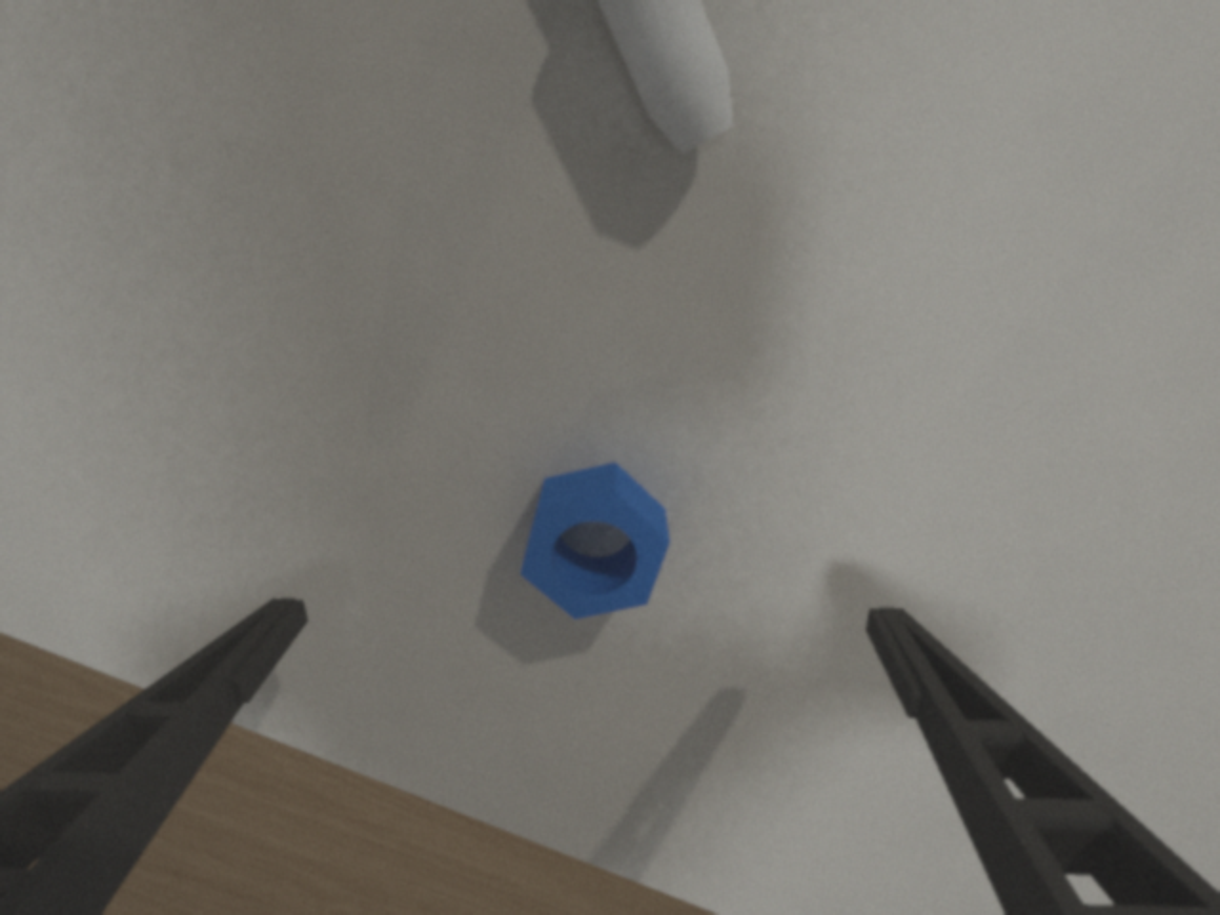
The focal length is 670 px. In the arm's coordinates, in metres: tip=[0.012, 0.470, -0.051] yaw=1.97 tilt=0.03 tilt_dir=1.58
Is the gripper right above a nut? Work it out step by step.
Nut: pixel (595, 574)
Going straight down, the gripper lands at: (586, 550)
Error right in the image ≈ 0.002 m
Error up in the image ≈ -0.002 m
Image right, in the arm's axes = (cos(yaw), sin(yaw)) = (cos(1.97), sin(1.97)) = (-0.389, 0.921)
Image up, in the arm's axes = (-sin(yaw), cos(yaw)) = (-0.921, -0.389)
Move = error right × image right + error up × image up = 0.002 × (-0.389, 0.921) + (-0.002) × (-0.921, -0.389) = (0.001, 0.003) m
Goal = tip + move = (0.012, 0.470) + (0.001, 0.003) = (0.013, 0.473) m
Length of the move = √(0.001² + 0.003²) = 0.003 m
Lined up (within 0.02 m)? 0.003 < 0.02, so yes
